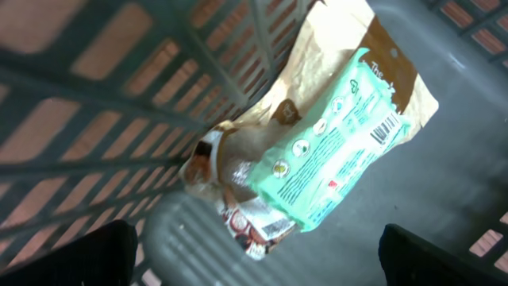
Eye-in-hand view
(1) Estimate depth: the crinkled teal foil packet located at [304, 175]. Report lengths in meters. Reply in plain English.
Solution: The distance between the lens and the crinkled teal foil packet located at [304, 175] is 0.179 meters.
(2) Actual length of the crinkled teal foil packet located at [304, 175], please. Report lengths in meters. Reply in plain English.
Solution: Tip to tip, the crinkled teal foil packet located at [304, 175] measures about 0.128 meters.
